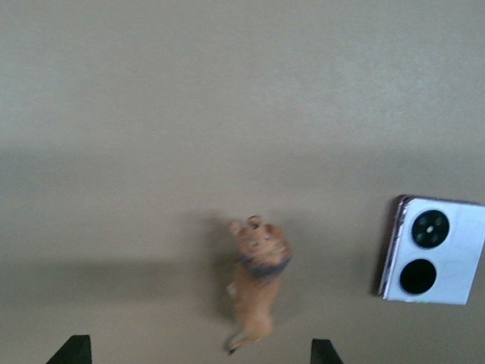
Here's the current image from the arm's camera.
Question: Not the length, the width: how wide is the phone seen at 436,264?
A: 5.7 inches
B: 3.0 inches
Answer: B

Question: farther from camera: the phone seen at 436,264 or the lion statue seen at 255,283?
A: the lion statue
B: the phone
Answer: B

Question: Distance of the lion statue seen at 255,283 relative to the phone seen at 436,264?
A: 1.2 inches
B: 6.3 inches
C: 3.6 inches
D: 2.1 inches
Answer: B

